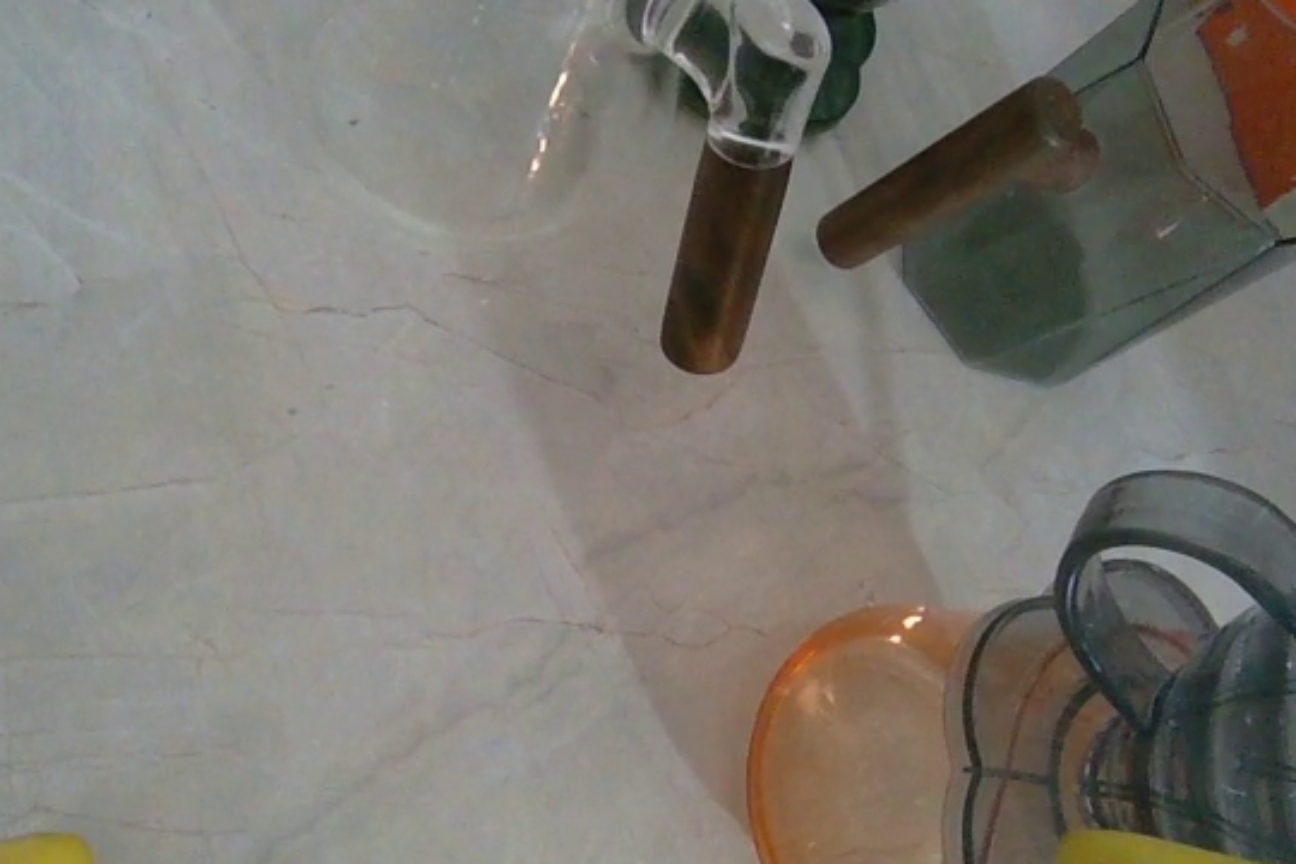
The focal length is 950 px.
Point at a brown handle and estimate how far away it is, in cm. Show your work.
Location: (723, 265)
Opposite edges: (676, 250), (762, 273)
Size in the image = √((762 − 676)² + (273 − 250)²) = 89 px
True size ≈ 2.2 cm
Depth = focal length × true size ÷ size in the image = 950 × 2.2 ÷ 89 = 23.5 cm
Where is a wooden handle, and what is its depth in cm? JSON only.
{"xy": [951, 171], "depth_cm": 24.8}
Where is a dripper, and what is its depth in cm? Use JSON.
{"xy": [1203, 697], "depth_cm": 13.7}
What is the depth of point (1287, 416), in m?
0.377
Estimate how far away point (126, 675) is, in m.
0.216
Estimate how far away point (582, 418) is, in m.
0.270
